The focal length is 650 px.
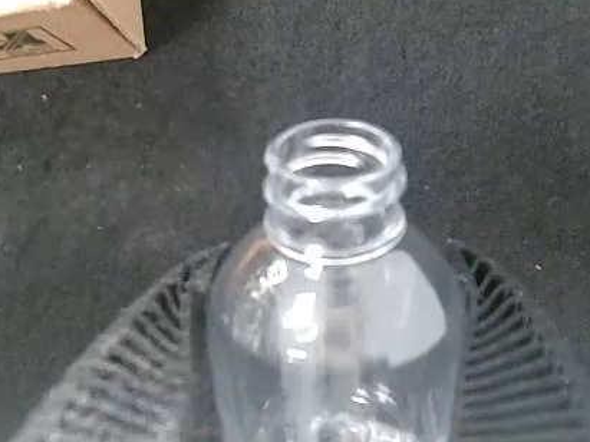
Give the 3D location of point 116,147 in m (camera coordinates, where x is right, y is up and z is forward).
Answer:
(-0.055, 0.023, 0.204)

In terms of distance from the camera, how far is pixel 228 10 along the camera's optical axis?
202mm

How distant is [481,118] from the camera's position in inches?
7.69

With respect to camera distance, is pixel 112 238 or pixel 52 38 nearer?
pixel 52 38

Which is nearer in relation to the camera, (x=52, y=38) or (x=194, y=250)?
(x=52, y=38)

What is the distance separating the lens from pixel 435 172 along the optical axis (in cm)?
19.6

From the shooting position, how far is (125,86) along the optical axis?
0.20m

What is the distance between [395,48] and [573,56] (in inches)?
2.15

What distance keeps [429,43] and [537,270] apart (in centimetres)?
7.7

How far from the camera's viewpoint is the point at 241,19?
20.2 cm

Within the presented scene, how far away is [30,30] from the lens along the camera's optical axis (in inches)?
6.55

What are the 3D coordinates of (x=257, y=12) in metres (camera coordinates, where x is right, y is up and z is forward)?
(-0.012, 0.066, 0.202)

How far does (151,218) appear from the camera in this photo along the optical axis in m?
0.20

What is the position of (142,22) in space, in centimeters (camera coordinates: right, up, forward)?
(-4.7, 6.1, 20.0)

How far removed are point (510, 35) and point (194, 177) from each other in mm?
107

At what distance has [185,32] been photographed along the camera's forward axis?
0.20 m

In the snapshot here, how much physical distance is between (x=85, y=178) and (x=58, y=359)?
0.06m

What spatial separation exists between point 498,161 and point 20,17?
0.446 ft

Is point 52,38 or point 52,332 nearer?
point 52,38

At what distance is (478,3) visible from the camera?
19.6 centimetres

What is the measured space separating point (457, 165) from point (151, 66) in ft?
0.33
